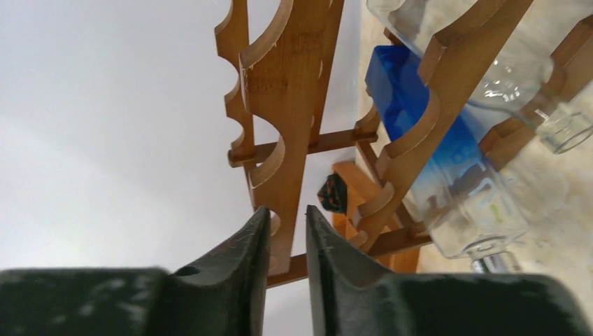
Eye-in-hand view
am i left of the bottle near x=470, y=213 Yes
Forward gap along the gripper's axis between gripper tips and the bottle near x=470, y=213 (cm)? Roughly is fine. 6 centimetres
